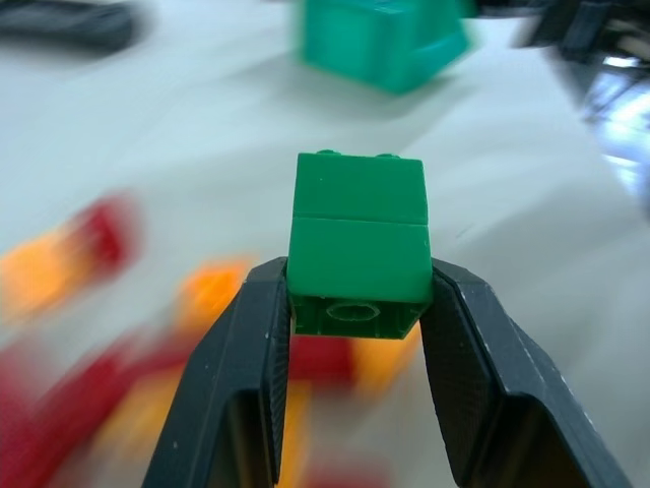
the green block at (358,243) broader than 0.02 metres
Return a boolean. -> true
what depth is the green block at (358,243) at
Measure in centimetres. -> 9.4
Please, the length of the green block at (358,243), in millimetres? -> 48
